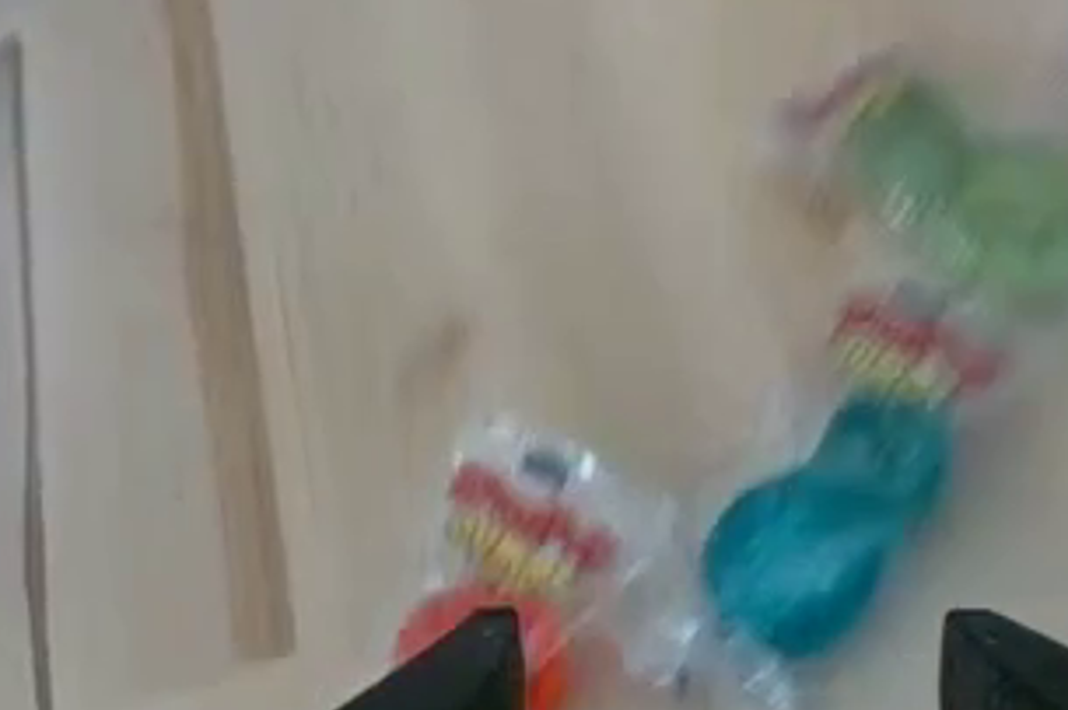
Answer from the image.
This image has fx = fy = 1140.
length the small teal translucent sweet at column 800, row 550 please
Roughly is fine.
Roughly 4 cm.

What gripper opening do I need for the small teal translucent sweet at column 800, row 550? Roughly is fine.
I'd estimate 2 cm.

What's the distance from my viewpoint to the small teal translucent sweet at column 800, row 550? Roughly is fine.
It's 16 cm away.

